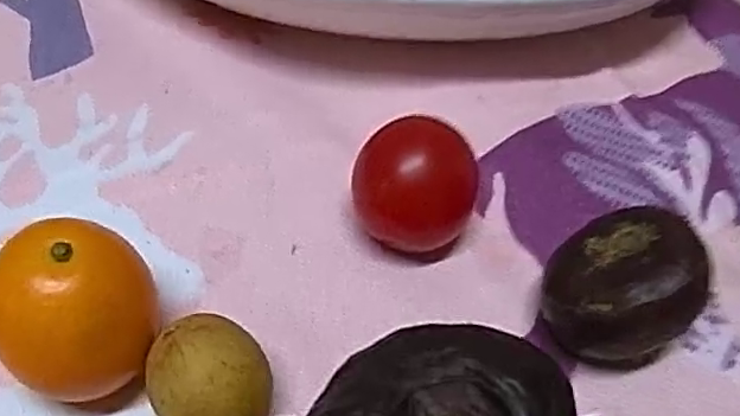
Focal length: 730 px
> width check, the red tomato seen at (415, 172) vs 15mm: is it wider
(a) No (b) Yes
(b) Yes
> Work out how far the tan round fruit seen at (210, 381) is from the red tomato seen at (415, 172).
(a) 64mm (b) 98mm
(a) 64mm
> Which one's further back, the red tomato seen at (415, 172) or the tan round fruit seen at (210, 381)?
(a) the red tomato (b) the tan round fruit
(a) the red tomato
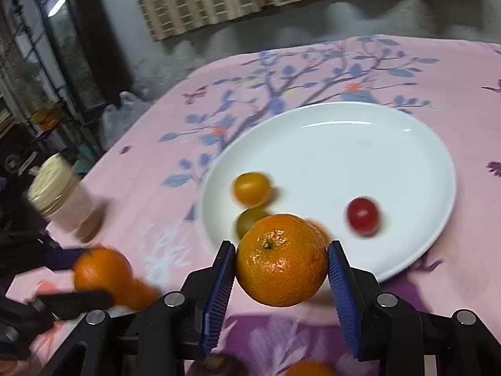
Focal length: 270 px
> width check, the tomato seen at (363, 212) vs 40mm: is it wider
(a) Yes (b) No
(b) No
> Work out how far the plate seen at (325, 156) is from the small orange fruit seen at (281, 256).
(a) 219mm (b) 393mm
(a) 219mm
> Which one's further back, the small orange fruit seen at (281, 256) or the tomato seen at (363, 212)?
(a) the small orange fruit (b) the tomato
(b) the tomato
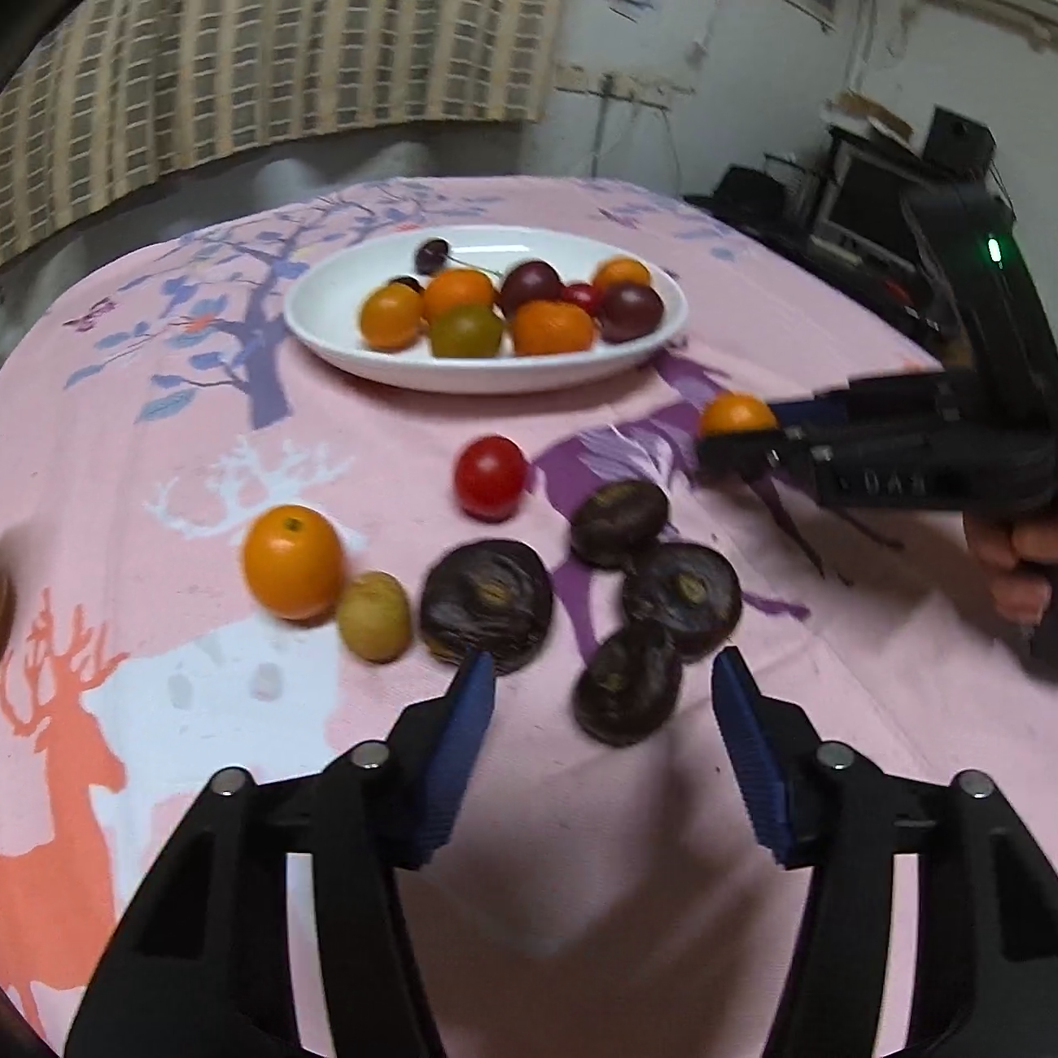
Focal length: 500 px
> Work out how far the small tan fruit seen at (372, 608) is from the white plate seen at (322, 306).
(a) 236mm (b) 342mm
(a) 236mm
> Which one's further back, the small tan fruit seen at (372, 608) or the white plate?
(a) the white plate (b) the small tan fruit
(a) the white plate
